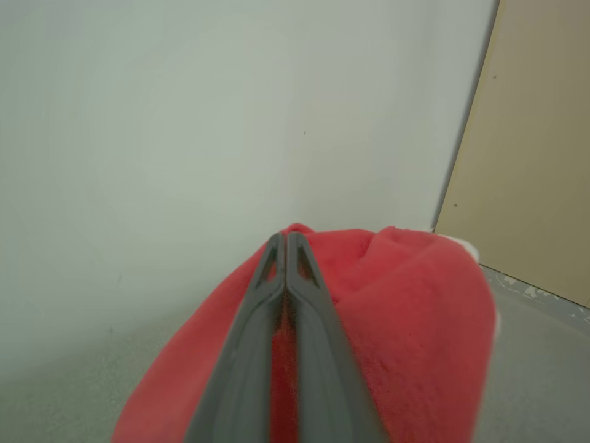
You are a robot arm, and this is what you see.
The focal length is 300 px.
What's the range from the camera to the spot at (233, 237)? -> 0.588 m.
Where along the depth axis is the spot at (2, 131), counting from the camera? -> 0.306 m.
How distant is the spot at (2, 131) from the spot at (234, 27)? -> 0.345 m.
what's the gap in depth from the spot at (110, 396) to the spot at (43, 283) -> 0.121 m.
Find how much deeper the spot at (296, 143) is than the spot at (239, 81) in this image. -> 0.132 m.
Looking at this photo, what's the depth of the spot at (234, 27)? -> 0.464 m.
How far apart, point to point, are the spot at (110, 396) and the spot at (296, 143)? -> 0.528 m.
